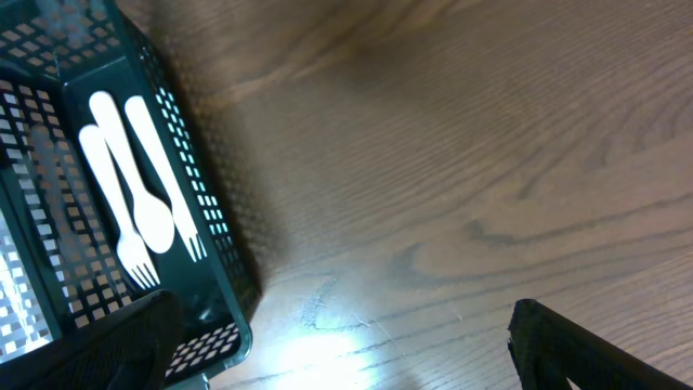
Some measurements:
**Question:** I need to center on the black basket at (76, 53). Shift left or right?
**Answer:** left

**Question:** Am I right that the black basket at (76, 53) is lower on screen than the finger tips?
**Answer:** nope

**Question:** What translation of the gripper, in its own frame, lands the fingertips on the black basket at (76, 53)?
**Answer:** 233mm to the left, then 56mm up, then 250mm forward

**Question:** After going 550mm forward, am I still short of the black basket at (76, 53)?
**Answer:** nope

